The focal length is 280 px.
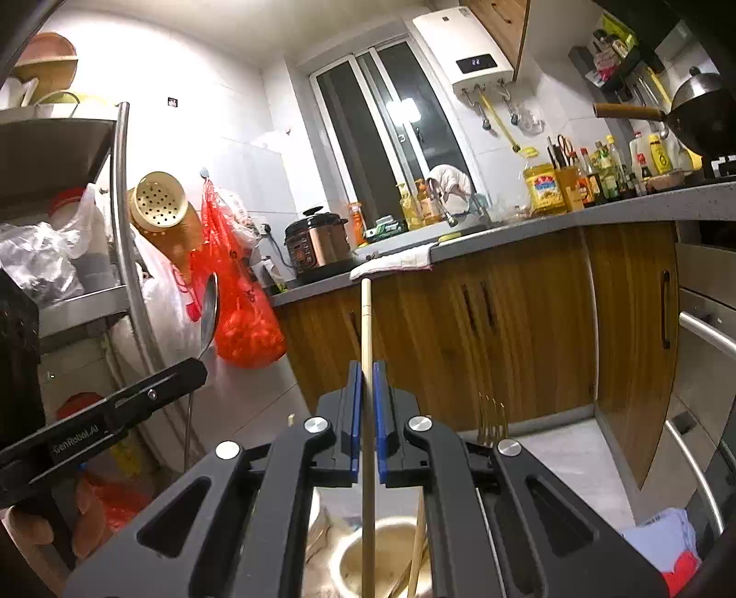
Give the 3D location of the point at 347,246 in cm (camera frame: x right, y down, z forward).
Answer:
(-7.9, -24.6, 124.1)

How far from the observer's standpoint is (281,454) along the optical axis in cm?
6.6

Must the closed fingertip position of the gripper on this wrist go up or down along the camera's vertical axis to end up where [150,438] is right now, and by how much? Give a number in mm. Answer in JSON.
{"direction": "down", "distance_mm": 339}

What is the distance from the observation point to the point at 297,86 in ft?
4.561

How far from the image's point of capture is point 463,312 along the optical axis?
889 mm

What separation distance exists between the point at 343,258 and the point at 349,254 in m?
0.040

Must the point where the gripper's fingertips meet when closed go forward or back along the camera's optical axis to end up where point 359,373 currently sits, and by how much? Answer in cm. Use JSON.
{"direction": "back", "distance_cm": 1.8}

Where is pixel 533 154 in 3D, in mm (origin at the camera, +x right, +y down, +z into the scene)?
(775, -676, 998)

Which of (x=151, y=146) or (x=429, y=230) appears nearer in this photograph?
(x=151, y=146)

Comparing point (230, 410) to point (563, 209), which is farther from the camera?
point (563, 209)

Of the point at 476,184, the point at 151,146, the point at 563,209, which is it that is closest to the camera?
the point at 151,146

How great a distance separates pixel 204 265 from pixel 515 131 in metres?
1.498

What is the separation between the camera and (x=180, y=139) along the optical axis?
824 millimetres

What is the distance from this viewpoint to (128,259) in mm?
343

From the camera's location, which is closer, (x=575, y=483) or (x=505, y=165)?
(x=575, y=483)

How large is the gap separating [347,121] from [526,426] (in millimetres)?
1938

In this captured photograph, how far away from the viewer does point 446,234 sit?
1337mm

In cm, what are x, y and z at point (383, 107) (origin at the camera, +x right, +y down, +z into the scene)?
(11.7, -122.7, 148.0)

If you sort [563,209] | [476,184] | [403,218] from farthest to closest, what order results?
[403,218]
[476,184]
[563,209]

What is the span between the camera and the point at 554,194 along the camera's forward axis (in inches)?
38.16

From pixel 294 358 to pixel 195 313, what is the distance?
0.577 meters

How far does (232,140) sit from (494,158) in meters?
1.312

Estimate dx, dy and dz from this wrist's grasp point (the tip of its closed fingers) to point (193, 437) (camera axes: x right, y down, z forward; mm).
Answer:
(-299, 199, 256)

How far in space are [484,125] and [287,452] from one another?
1.576 meters

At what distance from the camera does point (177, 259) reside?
30.22 inches

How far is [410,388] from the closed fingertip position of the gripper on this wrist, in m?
0.951

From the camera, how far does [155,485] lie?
439 mm
